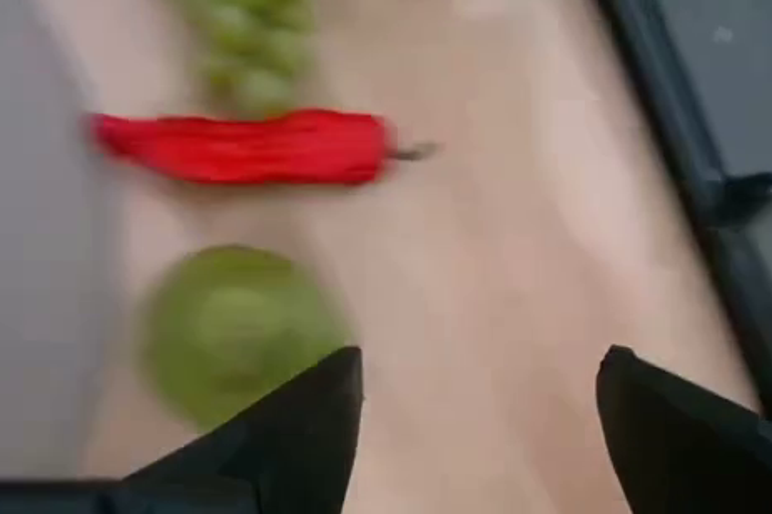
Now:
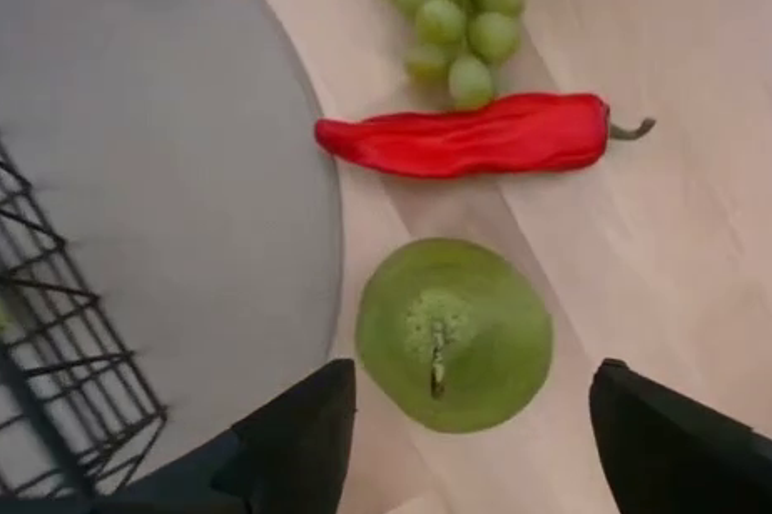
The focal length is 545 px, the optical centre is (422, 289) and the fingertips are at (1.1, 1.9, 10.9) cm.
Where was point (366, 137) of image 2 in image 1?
[153, 138]
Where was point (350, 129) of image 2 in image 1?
[134, 128]
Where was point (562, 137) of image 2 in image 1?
[351, 153]
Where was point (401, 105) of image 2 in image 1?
[192, 109]
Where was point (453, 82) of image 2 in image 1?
[246, 91]
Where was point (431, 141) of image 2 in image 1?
[223, 146]
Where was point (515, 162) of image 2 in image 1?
[307, 173]
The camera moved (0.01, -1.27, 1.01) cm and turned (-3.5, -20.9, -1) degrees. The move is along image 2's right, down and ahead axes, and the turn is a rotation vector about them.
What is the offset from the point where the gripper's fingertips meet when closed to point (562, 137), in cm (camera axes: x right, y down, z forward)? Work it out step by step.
In image 1: (351, 153)
Lens distortion: small
Without the rotation = (351, 153) rotated by (3.5, 20.9, 1) degrees = (556, 114)
Shift in y = 114 - 137 = -23 px
Pixels from centre = 114 - 289 = -175 px
Depth = (focal length * move down - pixels from centre * move ahead) / shift = (545 * (-1.27) - (-175) * 1.01) / (-23) = (-692.15 - (-176.75)) / (-23) = -515.4 / (-23) = 22.4 cm
Right of the camera = (x - centre x) * depth / focal length = (562 - 422) * 22.4 / 545 = 5.8 cm
Down from the camera = (y - centre y) * depth / focal length = (137 - 289) * 22.4 / 545 = -6.2 cm
Offset = (right, down, depth) - fingertips = (5.8, -6.2, 22.4) - (1.1, 1.9, 10.9) = (4.7, -8.1, 11.5) cm
Would the fingertips close on that exact spot? no
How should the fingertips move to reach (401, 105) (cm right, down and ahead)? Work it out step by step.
In image 1: (192, 109)
Lens distortion: small
Without the rotation = (192, 109) rotated by (3.5, 20.9, 1) degrees = (404, 85)
Shift in y = 85 - 105 = -20 px
Pixels from centre = 85 - 289 = -204 px
Depth = (focal length * move down - pixels from centre * move ahead) / shift = (545 * (-1.27) - (-204) * 1.01) / (-20) = (-692.15 - (-206.04)) / (-20) = -486.11 / (-20) = 24.3 cm
Right of the camera = (x - centre x) * depth / focal length = (401 - 422) * 24.3 / 545 = -0.9 cm
Down from the camera = (y - centre y) * depth / focal length = (105 - 289) * 24.3 / 545 = -8.2 cm
Offset = (right, down, depth) - fingertips = (-0.9, -8.2, 24.3) - (1.1, 1.9, 10.9) = (-2.0, -10.1, 13.4) cm
Would the fingertips close on that exact spot? no
